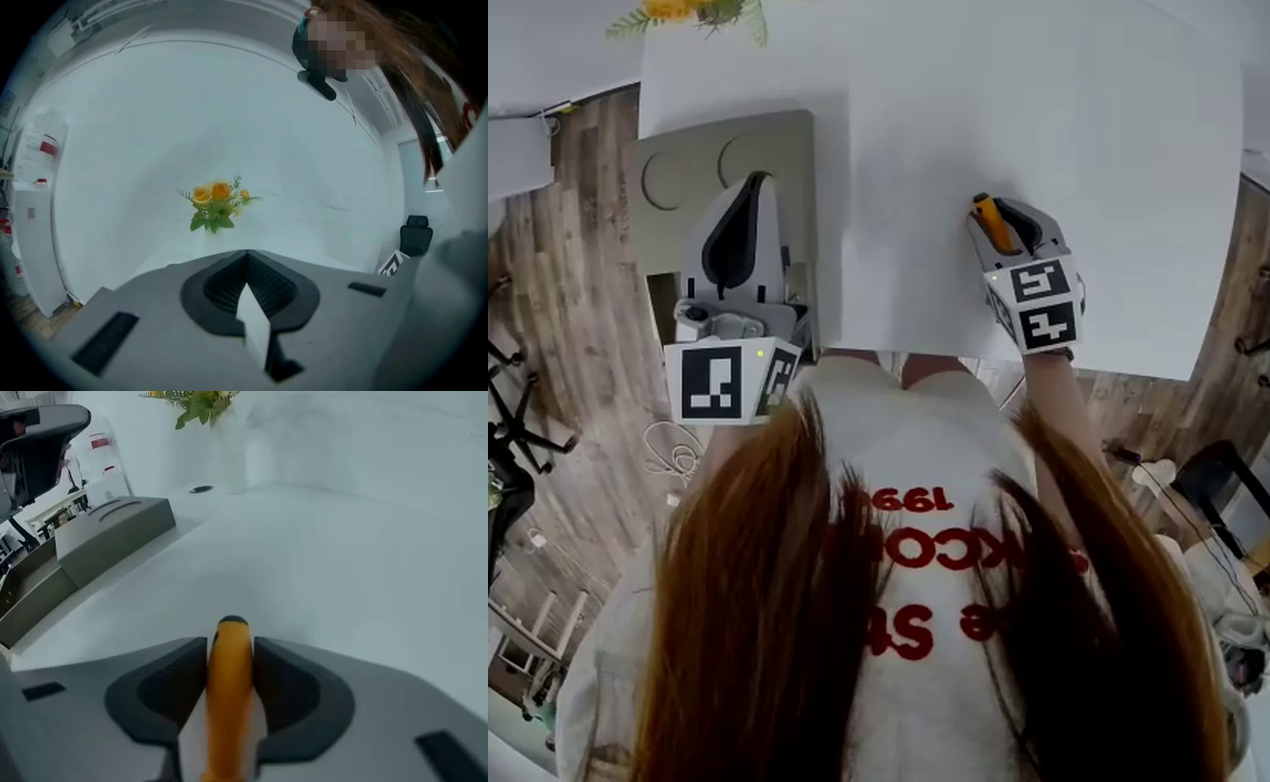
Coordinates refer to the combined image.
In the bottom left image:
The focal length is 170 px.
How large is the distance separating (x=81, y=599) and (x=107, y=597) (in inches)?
2.04

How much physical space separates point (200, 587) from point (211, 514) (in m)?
0.179

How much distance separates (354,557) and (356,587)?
0.047 metres

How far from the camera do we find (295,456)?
11.79 inches

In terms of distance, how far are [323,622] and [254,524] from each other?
0.173m

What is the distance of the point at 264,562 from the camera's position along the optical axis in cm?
18.5

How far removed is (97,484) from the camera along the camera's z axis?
70.6cm

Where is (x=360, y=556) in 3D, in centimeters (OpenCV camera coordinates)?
(13.7, -3.1, 17.6)

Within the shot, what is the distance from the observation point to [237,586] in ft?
0.547

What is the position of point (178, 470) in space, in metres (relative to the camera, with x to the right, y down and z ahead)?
(-0.260, -0.459, 0.540)

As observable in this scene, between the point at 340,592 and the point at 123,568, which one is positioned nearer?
the point at 340,592

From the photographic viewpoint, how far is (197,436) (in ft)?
1.280

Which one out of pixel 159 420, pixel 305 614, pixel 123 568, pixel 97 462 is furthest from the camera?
pixel 97 462

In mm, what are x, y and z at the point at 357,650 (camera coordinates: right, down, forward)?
(85, 50, 115)

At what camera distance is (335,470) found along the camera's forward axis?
277 millimetres

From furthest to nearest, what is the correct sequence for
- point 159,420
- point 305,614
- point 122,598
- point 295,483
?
point 159,420
point 295,483
point 122,598
point 305,614

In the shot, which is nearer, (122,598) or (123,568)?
(122,598)

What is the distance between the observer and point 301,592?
15.4 centimetres

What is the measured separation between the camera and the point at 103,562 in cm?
19.2

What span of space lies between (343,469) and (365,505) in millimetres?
89

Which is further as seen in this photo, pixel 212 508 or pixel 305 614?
pixel 212 508

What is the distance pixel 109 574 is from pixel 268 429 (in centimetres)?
43.5

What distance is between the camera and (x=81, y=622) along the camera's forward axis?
0.145 meters
